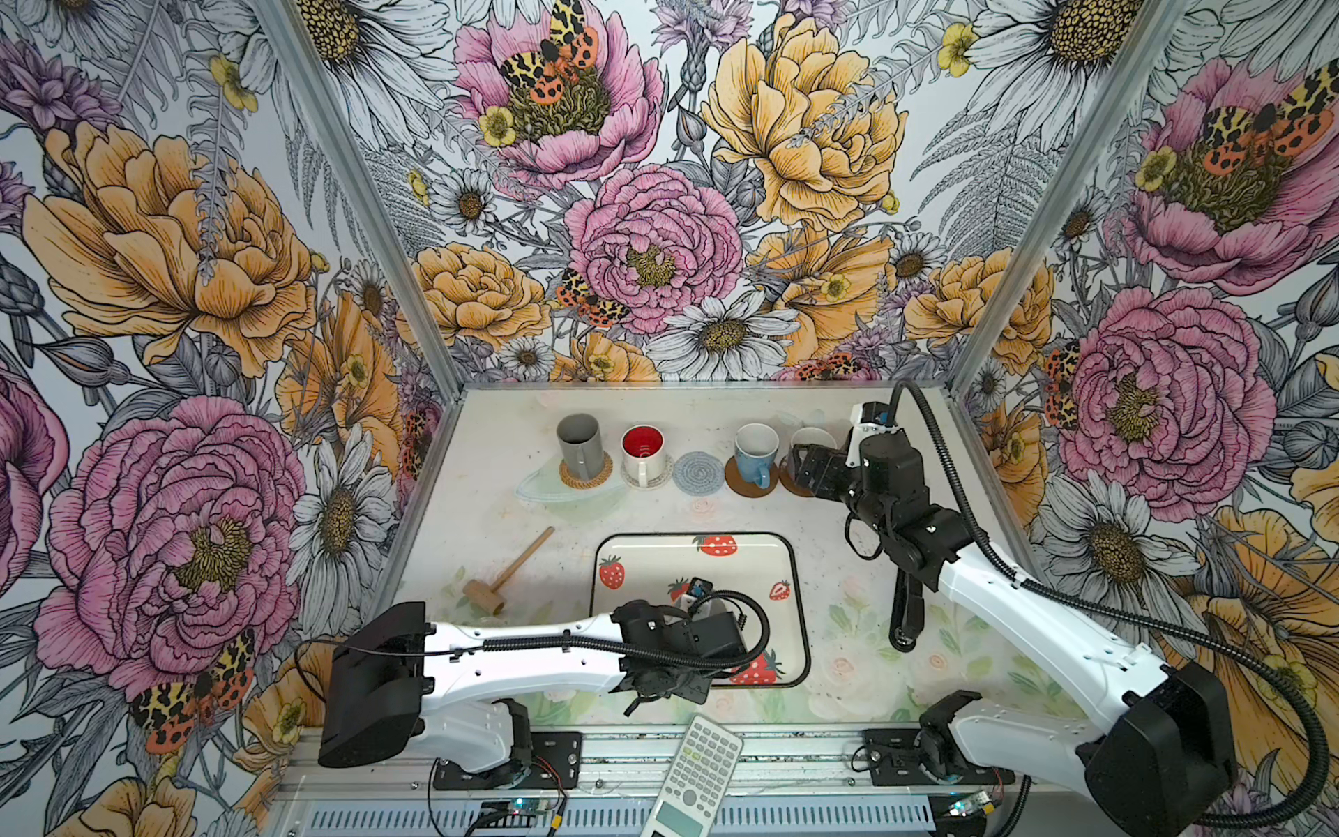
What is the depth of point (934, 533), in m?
0.573
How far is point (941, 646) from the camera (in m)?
0.863
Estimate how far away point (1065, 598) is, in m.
0.477
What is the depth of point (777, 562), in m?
0.948
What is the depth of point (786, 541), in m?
0.967
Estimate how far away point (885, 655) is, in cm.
85.1
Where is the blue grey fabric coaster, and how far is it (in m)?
(697, 473), 1.079 m
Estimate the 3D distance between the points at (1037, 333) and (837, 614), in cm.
66.3
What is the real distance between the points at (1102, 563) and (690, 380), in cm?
86.5
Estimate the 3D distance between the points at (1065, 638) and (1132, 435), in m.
0.521
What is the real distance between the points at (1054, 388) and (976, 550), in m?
0.608
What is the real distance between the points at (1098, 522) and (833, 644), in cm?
48.1
